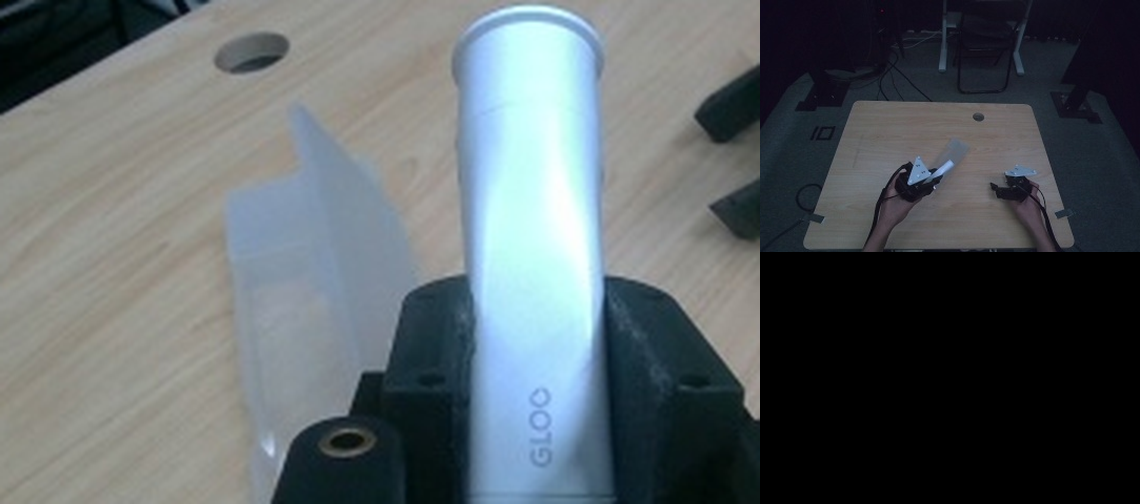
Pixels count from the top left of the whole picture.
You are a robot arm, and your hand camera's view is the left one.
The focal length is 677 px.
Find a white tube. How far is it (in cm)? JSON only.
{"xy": [534, 300], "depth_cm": 10.0}
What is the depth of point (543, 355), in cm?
9.7
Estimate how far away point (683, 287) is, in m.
0.285
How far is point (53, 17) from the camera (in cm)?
157.4
